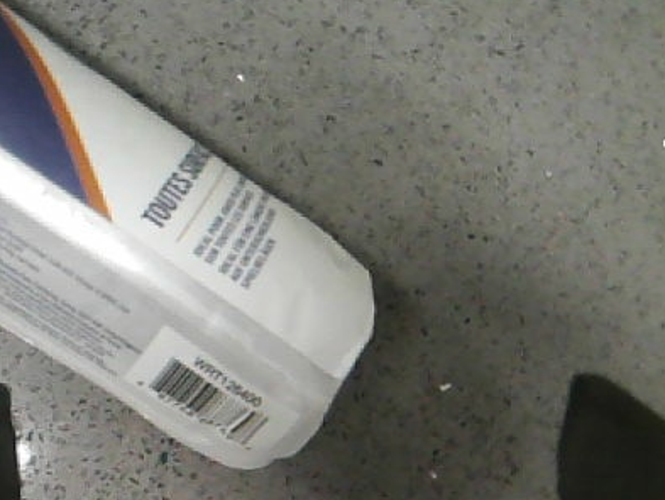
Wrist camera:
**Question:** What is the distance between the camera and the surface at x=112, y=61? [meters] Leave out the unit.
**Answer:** 0.282

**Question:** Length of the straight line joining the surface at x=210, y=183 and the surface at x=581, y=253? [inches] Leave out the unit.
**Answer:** 6.5

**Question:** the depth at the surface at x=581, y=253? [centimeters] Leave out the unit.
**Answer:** 32.9

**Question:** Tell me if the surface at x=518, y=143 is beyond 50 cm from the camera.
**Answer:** no

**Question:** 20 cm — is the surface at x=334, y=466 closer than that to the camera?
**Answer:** no

